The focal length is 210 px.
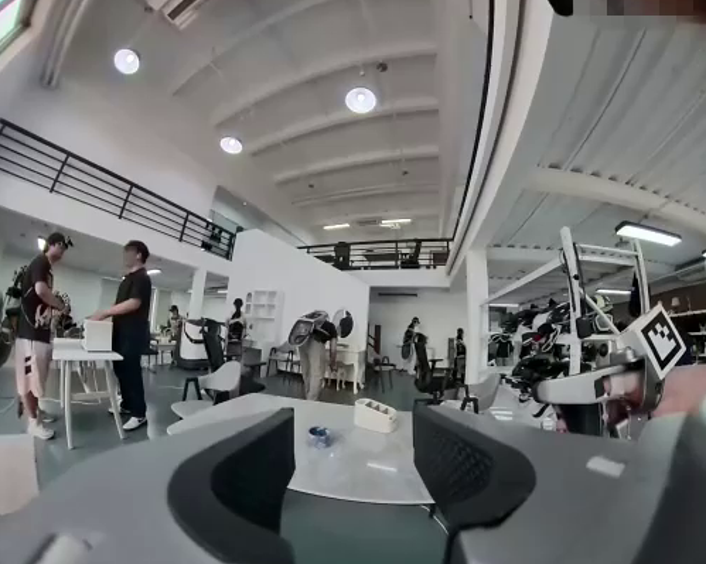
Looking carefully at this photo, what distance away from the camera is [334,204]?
877.0 centimetres

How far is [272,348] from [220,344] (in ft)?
9.149

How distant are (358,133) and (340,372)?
246.11 inches

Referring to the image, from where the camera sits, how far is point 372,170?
6.842 metres

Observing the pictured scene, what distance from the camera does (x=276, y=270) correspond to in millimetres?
5094

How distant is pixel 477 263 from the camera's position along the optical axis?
9.366 feet

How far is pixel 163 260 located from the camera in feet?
13.504

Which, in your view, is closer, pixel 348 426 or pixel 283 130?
pixel 348 426

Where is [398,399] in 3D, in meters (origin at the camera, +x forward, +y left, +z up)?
(3.260, -0.772, -1.996)

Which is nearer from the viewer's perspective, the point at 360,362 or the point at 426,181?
the point at 360,362

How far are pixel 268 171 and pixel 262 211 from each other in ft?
5.007

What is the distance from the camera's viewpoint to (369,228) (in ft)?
32.246

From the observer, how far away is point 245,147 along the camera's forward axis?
5.909 metres

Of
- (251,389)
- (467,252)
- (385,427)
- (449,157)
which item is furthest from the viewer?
(449,157)

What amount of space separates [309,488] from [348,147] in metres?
7.400

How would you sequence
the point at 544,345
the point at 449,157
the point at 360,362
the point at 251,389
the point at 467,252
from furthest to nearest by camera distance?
1. the point at 449,157
2. the point at 360,362
3. the point at 467,252
4. the point at 251,389
5. the point at 544,345

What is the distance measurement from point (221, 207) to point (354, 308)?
20.686 ft

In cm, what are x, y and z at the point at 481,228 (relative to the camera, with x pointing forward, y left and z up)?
(225.8, -149.2, 65.5)

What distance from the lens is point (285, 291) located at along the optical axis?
4852 millimetres

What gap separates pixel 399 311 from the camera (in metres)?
5.938

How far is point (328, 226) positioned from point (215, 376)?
8.681 metres

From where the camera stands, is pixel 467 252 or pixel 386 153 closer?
pixel 467 252

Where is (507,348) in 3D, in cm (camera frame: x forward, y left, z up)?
(557.7, -483.1, -199.2)
